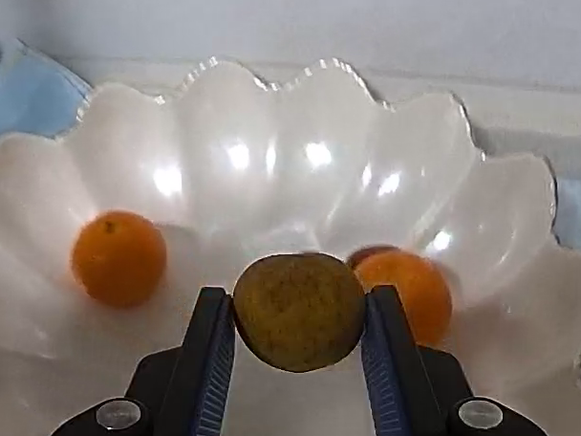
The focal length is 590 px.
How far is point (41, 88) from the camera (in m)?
0.348
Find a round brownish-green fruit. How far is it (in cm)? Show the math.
Position in the image: (299, 314)
Opposite edges: (235, 317), (366, 308)
Apparent span = √((366 − 235)² + (317 − 308)²) = 131 px
Physical span ≈ 2.6 cm
Distance = focal length × physical span ÷ apparent span = 590 × 2.6 ÷ 131 = 11.7 cm
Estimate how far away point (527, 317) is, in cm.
20.5
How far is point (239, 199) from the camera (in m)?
0.309
